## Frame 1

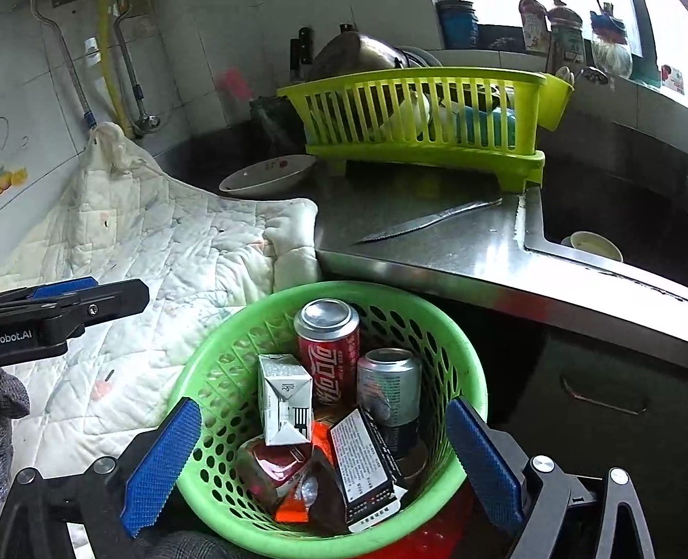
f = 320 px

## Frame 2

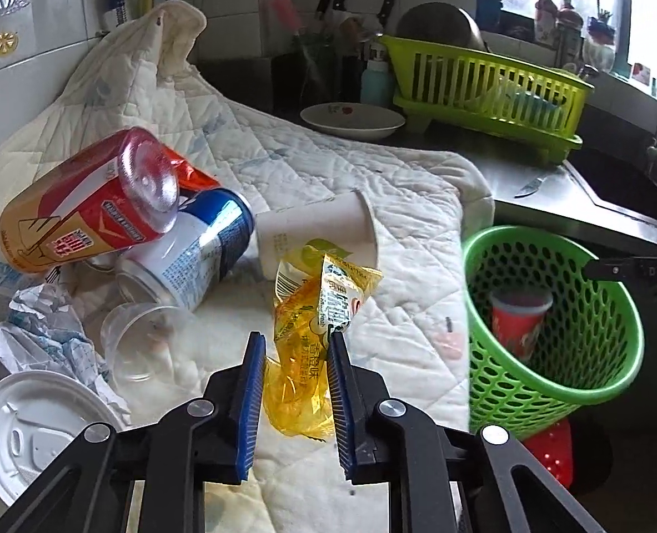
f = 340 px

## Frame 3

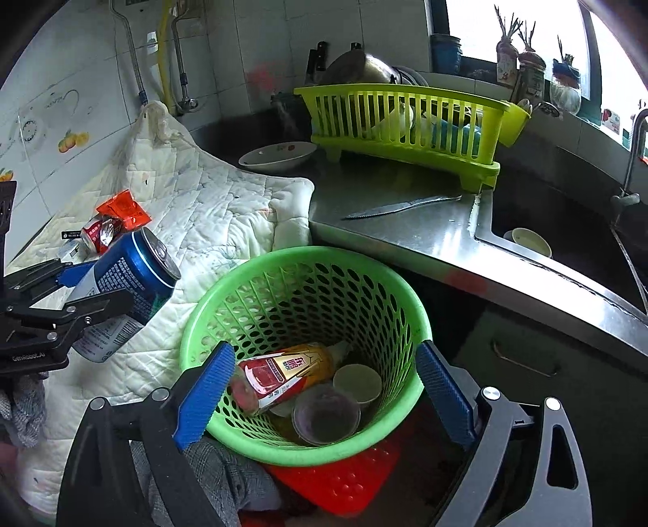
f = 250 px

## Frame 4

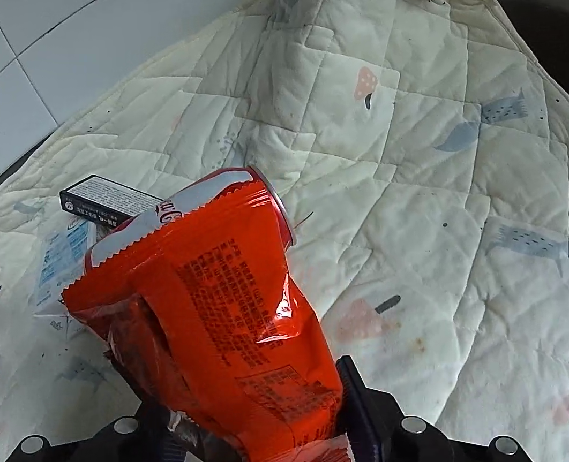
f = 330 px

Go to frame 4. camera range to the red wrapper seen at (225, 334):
9.6 cm.
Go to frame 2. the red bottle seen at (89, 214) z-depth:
15.8 cm.
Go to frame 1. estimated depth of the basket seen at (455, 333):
25.7 cm.
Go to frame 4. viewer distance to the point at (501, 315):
13.3 cm.
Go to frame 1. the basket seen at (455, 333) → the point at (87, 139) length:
82.7 cm.
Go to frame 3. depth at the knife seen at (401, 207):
34.4 cm.
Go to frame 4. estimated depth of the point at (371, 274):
17.4 cm.
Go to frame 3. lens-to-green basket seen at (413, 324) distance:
24.7 cm.
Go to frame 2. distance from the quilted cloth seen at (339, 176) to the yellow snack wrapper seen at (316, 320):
32.0 cm.
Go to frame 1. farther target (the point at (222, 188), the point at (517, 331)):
The point at (222, 188).
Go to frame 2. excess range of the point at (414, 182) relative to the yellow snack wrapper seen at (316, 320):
27.3 cm.
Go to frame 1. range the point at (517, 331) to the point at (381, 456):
17.9 cm.
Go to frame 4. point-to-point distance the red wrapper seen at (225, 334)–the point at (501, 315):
13.1 cm.
